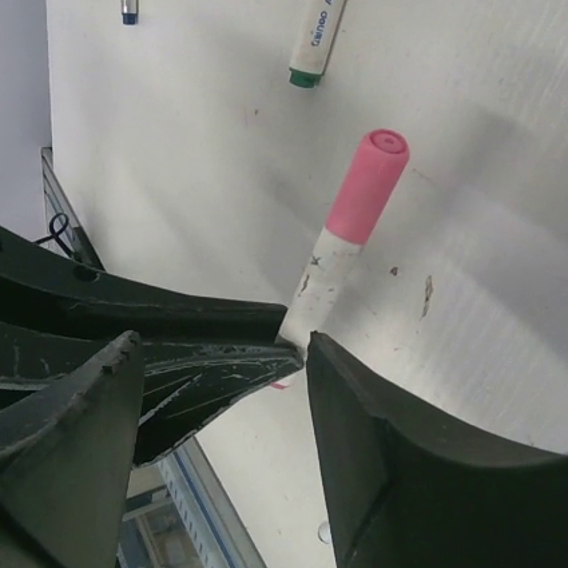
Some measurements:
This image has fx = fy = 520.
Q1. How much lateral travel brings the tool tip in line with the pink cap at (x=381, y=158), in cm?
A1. 3.7 right

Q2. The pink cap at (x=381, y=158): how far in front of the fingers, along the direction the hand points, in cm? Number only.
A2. 1.8

